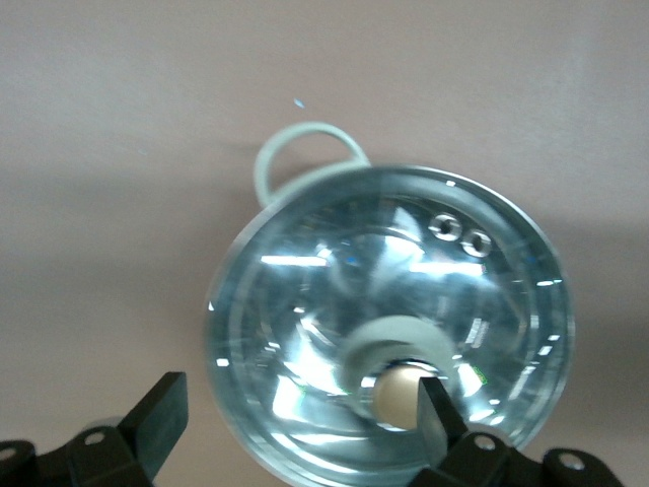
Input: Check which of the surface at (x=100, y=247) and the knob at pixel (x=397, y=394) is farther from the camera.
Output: Looks like the surface at (x=100, y=247).
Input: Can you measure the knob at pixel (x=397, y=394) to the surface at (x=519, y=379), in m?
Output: I get 0.145 m.
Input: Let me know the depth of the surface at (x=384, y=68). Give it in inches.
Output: The depth is 13.7 in.
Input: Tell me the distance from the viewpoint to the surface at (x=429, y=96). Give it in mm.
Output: It's roughly 354 mm from the lens.
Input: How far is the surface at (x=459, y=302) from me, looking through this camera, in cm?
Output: Roughly 33.9 cm.
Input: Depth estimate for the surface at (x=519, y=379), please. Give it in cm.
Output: Maybe 29.5 cm.
